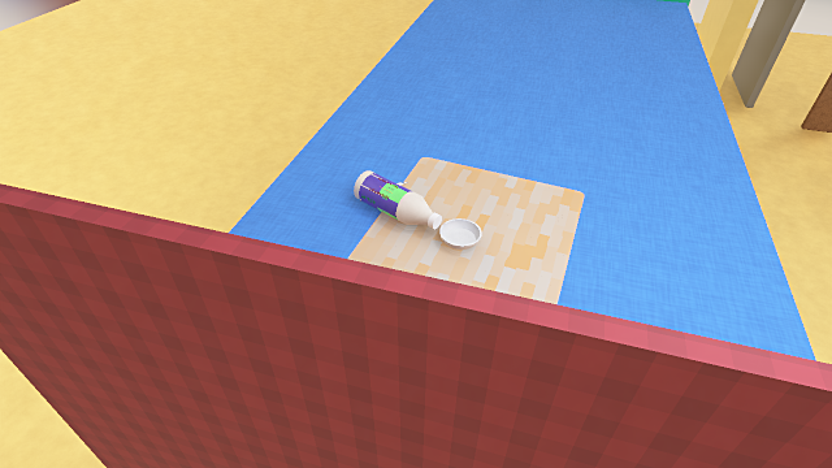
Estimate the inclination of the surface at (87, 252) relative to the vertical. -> 0°.
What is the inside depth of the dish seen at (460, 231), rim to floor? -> 1.6 centimetres.
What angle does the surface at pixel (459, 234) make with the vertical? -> 88°.
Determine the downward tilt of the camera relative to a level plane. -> 41°.
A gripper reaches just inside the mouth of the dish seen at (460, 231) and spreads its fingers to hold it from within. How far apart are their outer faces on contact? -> 7.5 centimetres.
